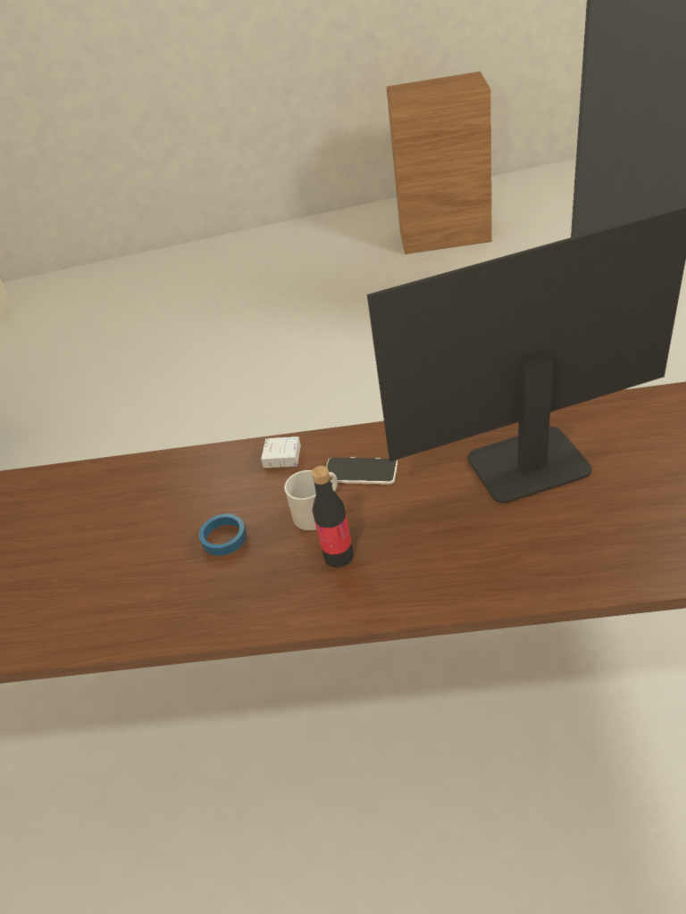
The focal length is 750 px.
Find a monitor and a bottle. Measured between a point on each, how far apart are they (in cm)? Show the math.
Monitor: pixel (527, 346), depth ≈ 138.1 cm
Bottle: pixel (330, 521), depth ≈ 136.9 cm
Offset across the image ≈ 48.5 cm
Depth offset = 138.1 − 136.9 = 1.2 cm
Total distance = √(offset across the image² + depth offset²) = √(48.5² + 1.2²) = 48.5 cm
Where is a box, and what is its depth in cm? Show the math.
Pixel: (280, 452)
Opposite edges: (262, 453), (299, 451)
Apparent span = √((299 − 262)² + (453 − 451)²) = 37 px
Actual span ≈ 8.4 cm
Depth = focal length × actual span ÷ apparent span = 750 × 8.4 ÷ 37 = 170.3 cm
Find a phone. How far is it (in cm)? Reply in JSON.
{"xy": [363, 469], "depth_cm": 163.9}
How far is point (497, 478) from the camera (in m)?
1.559
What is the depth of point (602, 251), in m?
1.295
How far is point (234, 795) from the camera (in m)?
1.781
